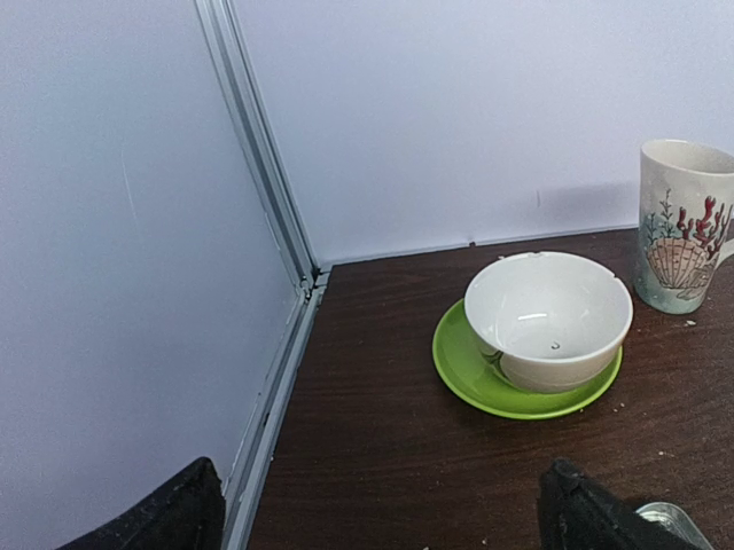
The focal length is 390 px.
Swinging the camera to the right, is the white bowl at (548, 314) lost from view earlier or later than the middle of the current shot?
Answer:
Later.
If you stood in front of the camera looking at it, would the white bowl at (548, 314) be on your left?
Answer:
Yes.
